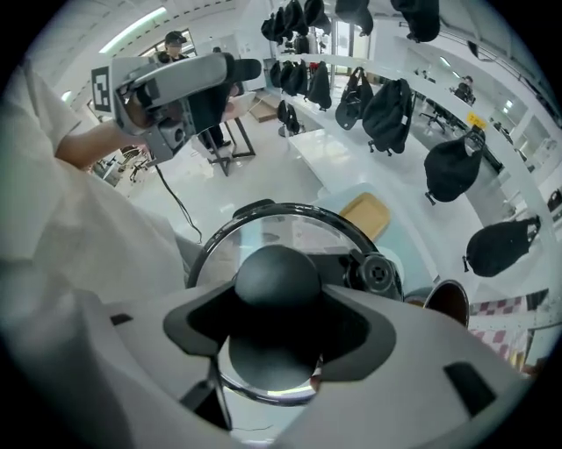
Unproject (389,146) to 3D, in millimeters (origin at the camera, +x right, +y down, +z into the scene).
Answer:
(406, -271, 366)

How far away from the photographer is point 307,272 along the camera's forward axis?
96 mm

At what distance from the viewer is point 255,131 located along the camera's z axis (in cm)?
194.9

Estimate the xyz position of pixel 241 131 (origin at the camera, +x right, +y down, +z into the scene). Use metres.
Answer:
(-0.424, -1.015, 1.324)

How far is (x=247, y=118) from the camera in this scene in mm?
2238

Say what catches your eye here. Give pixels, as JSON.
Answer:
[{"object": "glass lid", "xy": [263, 231]}]

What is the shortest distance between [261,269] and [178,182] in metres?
2.160

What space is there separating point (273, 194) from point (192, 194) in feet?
3.353

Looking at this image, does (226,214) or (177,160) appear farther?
(177,160)

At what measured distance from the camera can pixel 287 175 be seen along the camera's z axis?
55.14 inches

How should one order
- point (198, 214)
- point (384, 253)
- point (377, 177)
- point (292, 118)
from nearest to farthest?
point (384, 253) < point (377, 177) < point (292, 118) < point (198, 214)

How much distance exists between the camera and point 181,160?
1.870 meters

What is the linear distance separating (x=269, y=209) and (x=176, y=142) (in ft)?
0.483

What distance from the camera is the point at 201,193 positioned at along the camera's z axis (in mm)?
1442

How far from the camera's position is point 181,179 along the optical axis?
163.0cm

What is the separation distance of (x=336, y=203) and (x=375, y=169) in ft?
0.930

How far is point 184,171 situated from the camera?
1.705 meters

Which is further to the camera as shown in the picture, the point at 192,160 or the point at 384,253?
the point at 192,160
